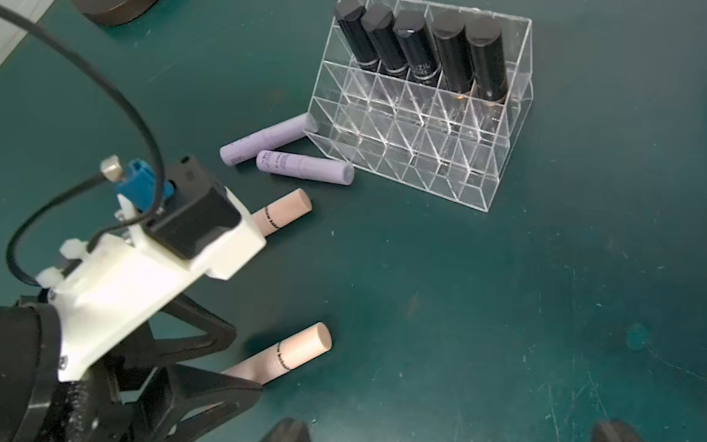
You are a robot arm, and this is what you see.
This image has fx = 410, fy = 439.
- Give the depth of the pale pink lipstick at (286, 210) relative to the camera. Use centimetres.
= 33.2
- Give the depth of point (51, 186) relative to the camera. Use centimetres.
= 47.2
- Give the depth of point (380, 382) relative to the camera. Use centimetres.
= 26.8
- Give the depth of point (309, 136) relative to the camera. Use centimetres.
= 35.7
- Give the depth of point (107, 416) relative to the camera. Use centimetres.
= 21.2
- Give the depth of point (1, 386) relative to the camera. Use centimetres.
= 19.4
